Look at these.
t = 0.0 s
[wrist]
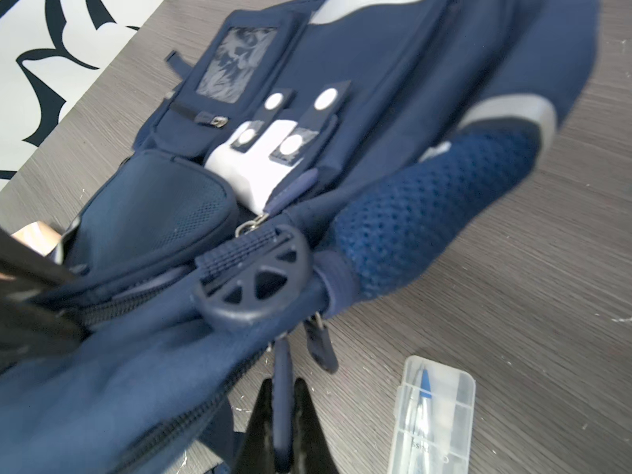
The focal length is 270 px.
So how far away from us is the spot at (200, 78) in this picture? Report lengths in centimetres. 24.9 centimeters
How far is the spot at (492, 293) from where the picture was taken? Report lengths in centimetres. 21.1 centimeters
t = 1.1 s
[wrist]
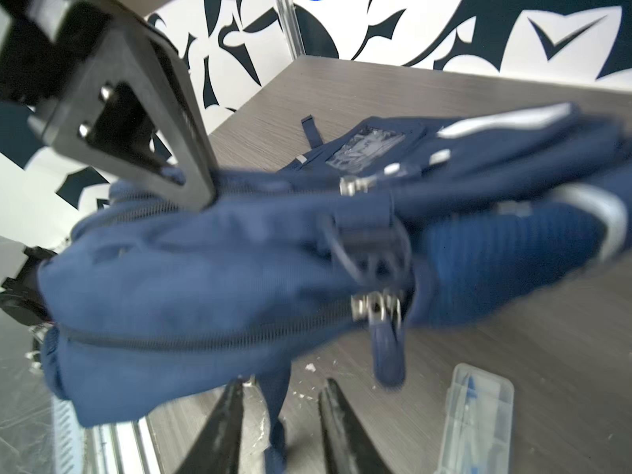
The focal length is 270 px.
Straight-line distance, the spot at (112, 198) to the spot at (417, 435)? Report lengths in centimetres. 29.5 centimeters
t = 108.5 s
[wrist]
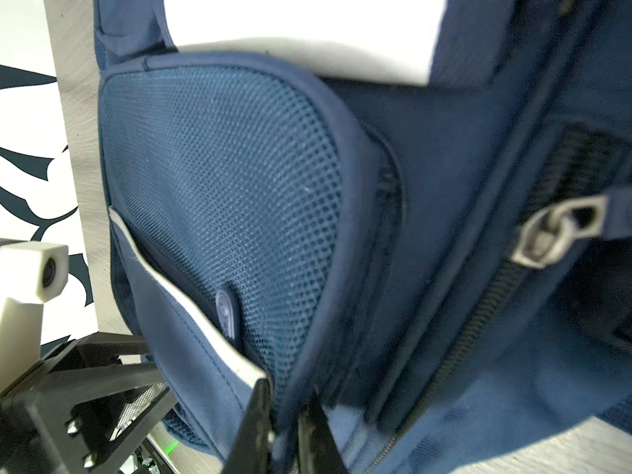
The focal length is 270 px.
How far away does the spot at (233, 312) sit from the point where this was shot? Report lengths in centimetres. 9.9 centimeters
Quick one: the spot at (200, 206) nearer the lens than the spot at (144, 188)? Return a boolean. True
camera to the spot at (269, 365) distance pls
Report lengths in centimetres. 8.8 centimeters
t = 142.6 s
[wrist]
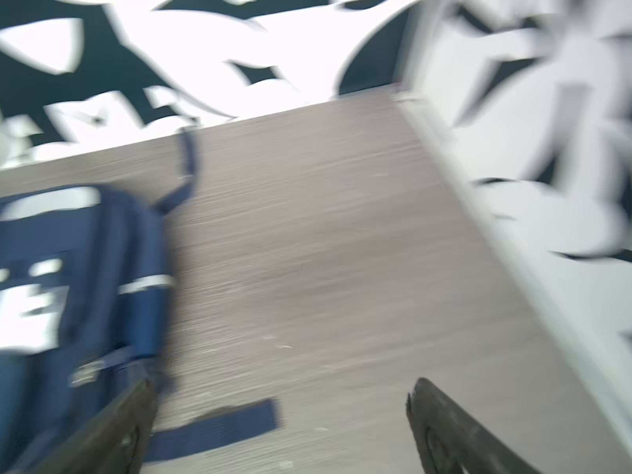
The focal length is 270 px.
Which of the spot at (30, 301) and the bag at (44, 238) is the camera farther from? The bag at (44, 238)
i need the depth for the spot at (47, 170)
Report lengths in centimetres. 44.3 centimeters
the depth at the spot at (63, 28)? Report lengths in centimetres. 33.7 centimeters
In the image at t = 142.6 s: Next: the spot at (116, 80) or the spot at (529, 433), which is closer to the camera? The spot at (529, 433)
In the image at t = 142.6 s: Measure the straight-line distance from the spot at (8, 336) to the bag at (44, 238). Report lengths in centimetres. 10.9 centimeters
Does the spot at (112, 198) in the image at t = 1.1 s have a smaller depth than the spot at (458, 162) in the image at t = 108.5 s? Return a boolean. False
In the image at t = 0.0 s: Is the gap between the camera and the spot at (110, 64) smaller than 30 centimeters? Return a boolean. False
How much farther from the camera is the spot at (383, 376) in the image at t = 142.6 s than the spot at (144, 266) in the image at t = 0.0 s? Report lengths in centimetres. 19.0 centimeters
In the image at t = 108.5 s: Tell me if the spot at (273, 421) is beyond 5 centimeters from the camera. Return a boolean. True
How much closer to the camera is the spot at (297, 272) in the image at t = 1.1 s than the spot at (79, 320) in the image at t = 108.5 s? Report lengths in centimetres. 42.7 centimeters
